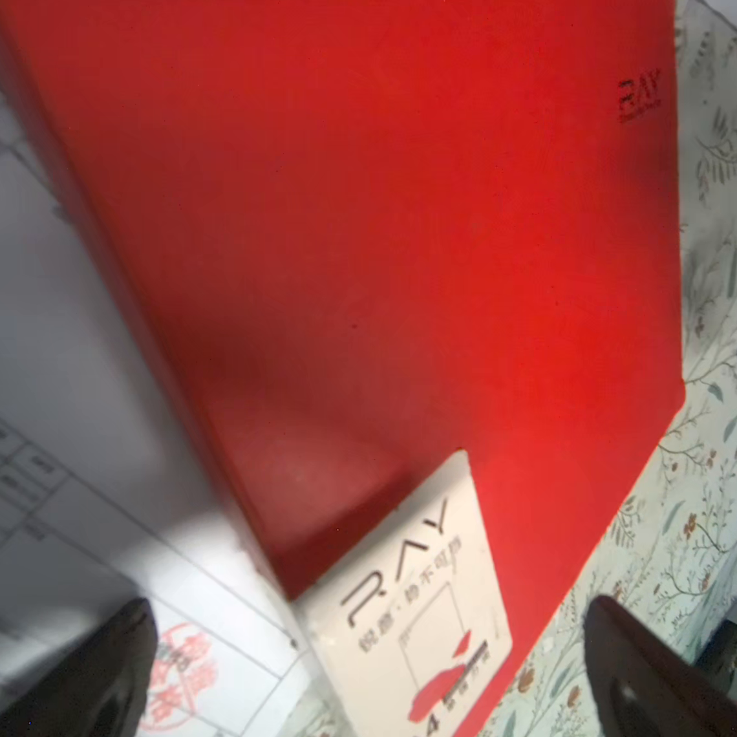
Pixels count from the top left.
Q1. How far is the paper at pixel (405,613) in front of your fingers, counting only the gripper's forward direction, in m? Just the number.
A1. 0.017

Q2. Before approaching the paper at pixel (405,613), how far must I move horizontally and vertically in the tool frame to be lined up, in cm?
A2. right 1.1, down 2.0

